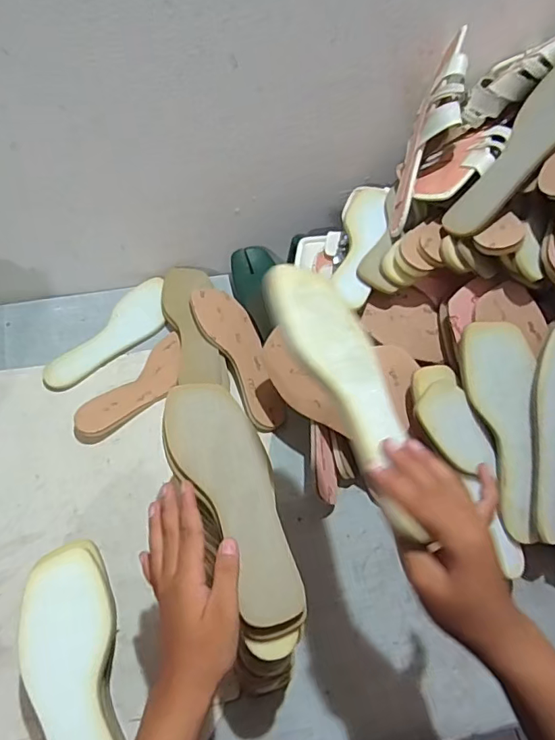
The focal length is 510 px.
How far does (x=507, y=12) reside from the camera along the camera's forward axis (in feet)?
1.983

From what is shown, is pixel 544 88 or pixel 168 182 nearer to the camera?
pixel 544 88

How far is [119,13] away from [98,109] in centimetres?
11.1

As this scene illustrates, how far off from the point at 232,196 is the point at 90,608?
22.14 inches

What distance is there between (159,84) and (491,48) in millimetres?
413

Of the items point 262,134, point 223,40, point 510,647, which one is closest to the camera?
point 510,647

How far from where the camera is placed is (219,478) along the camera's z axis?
0.470 m

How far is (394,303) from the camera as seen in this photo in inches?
24.99

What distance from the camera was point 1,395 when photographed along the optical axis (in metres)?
0.705

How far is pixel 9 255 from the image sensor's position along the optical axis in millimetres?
735

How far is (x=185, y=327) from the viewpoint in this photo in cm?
74.8

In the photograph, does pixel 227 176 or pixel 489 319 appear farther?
pixel 227 176

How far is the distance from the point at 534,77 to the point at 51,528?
76.7cm

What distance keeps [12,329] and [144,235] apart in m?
0.248

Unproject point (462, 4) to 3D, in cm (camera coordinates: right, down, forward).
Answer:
(21.3, -42.1, 58.6)

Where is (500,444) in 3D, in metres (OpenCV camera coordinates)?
(0.245, 0.082, 0.560)

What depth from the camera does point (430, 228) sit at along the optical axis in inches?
24.04

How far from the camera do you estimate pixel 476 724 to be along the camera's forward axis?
493 millimetres

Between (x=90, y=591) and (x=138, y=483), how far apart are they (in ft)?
0.581

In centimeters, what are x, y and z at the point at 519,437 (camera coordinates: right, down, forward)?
(26.3, 7.3, 55.3)

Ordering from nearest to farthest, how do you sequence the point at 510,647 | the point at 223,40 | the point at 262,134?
the point at 510,647, the point at 223,40, the point at 262,134

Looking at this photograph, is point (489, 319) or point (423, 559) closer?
point (423, 559)

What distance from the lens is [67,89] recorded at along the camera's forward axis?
589 millimetres
